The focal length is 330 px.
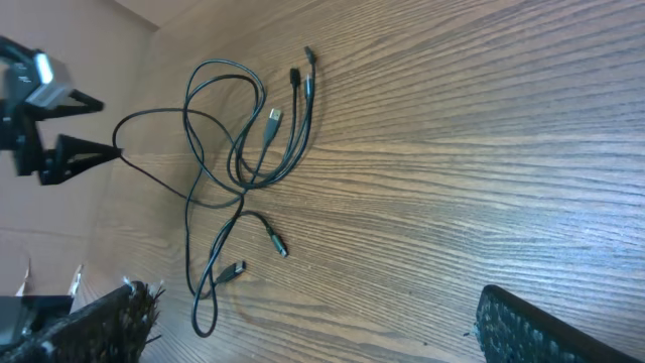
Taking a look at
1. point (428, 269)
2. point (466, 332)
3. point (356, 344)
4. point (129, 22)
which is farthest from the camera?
point (129, 22)

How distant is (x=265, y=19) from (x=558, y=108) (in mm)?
448

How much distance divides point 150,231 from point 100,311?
62.1 cm

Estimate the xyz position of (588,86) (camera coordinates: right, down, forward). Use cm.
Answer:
(18.0, -6.3, 21.7)

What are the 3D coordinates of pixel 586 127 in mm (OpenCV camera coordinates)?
(175, -34, 213)

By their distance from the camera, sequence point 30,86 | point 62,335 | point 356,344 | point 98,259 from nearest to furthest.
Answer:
point 62,335 → point 356,344 → point 30,86 → point 98,259

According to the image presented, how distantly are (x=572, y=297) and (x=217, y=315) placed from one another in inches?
14.90

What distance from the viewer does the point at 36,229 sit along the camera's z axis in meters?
0.79

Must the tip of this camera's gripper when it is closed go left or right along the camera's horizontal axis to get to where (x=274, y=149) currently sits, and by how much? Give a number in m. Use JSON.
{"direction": "left", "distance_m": 0.058}

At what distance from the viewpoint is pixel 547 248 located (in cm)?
21.0

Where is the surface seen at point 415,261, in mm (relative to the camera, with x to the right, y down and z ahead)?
(78, 67, 266)

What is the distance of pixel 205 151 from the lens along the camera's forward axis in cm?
55.5

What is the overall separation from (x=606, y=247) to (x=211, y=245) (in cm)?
41.9

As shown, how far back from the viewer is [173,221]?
57.0cm

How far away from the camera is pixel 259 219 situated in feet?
1.35

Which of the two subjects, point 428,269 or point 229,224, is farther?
point 229,224

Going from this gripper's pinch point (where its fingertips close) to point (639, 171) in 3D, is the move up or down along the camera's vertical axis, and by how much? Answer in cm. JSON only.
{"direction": "up", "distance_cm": 4.0}

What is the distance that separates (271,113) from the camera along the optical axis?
433mm

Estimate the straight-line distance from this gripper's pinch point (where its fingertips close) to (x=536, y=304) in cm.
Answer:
18.4

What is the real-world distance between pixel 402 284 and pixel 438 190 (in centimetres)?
8.4

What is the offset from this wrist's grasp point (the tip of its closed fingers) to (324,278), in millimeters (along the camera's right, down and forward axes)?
(4, 63, 229)

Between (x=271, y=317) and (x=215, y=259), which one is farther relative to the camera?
(x=215, y=259)

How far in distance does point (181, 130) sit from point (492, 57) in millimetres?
560

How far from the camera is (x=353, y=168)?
0.33 metres

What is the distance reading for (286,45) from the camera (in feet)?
1.54

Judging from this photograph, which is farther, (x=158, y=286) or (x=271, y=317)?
(x=158, y=286)

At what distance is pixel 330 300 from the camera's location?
31.3 cm
